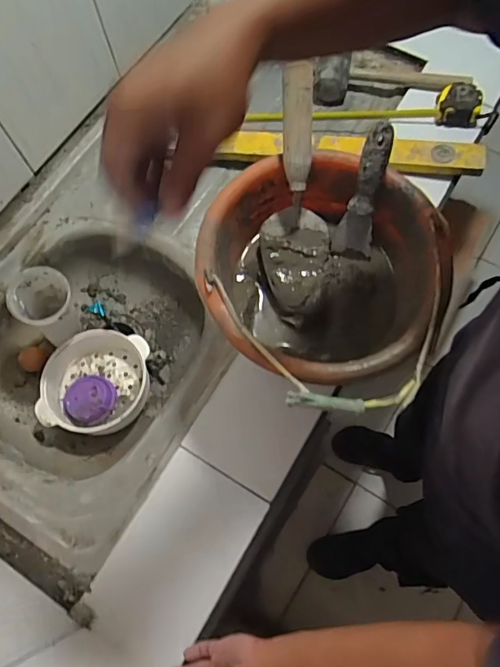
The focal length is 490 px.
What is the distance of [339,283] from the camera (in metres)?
0.625

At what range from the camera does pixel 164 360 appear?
86.9cm

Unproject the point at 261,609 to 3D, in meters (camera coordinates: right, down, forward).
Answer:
(0.030, 0.694, 1.240)

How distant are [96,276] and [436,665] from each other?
30.52 inches

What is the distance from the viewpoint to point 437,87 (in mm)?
869

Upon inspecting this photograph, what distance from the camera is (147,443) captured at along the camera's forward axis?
0.716m

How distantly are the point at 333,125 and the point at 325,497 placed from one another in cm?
93.2

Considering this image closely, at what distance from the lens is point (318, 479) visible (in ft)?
4.447

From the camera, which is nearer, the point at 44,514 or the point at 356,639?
the point at 356,639

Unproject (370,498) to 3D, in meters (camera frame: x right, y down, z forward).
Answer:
(0.320, 0.437, 1.305)

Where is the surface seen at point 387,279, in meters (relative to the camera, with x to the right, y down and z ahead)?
(0.179, -0.071, 0.642)

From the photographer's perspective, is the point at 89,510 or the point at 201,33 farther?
the point at 89,510

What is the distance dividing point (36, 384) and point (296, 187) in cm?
57.4

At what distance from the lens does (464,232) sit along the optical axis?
1213 millimetres

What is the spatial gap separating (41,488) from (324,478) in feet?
2.771

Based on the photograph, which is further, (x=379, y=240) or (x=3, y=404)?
(x=3, y=404)

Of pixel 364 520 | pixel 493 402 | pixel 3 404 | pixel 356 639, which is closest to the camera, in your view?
pixel 493 402

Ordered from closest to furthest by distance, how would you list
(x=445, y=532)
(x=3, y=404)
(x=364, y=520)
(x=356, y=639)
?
(x=356, y=639)
(x=445, y=532)
(x=3, y=404)
(x=364, y=520)

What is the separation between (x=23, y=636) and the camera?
0.489 metres

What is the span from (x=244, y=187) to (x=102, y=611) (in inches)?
21.58

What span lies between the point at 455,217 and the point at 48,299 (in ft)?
3.129

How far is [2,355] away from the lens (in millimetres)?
849

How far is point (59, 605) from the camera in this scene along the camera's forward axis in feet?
2.033
